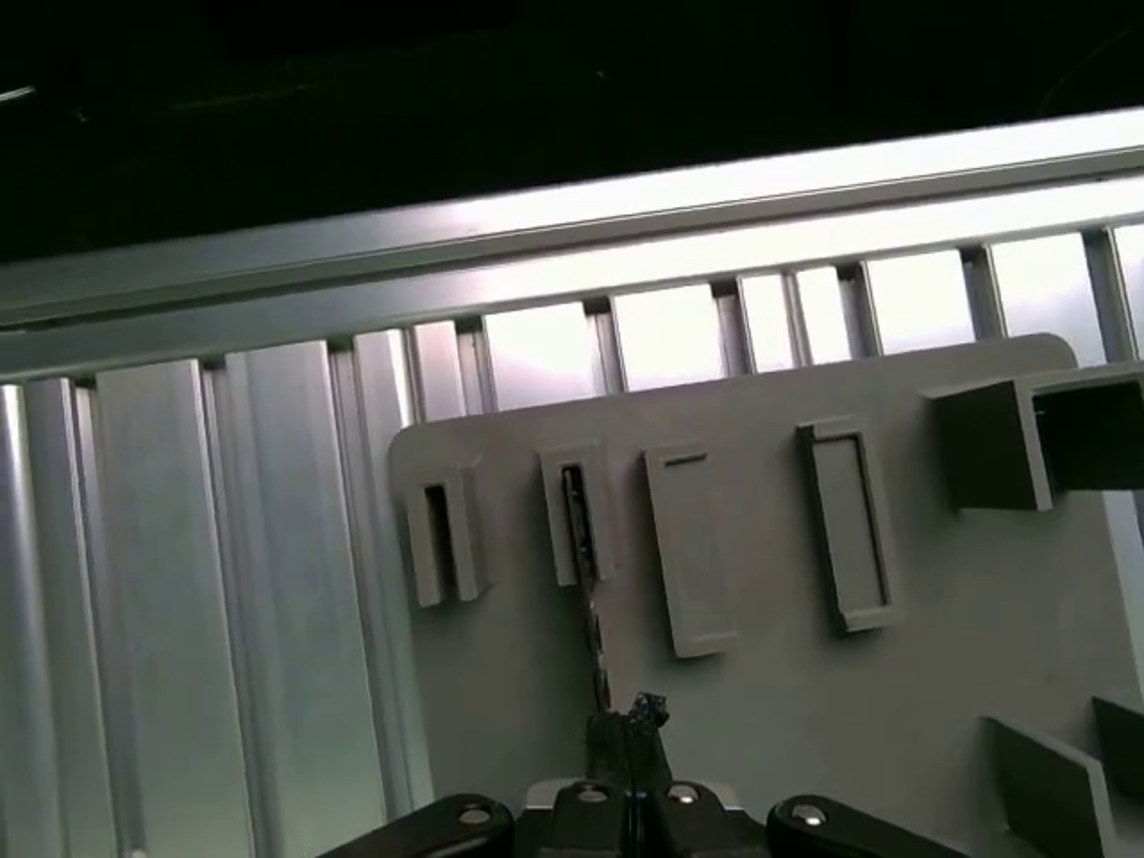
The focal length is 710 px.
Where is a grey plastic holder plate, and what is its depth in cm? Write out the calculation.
Location: (832, 624)
Endpoints: (421, 681), (1118, 581)
Size in the image = sqrt((1118 - 421)**2 + (681 - 581)**2) = 704 px
True size ~ 20.8 cm
Distance = focal length * true size / size in the image = 710 * 20.8 / 704 = 21.0 cm
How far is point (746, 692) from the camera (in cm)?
20.5
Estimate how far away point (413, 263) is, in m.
0.217
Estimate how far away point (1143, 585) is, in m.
0.216
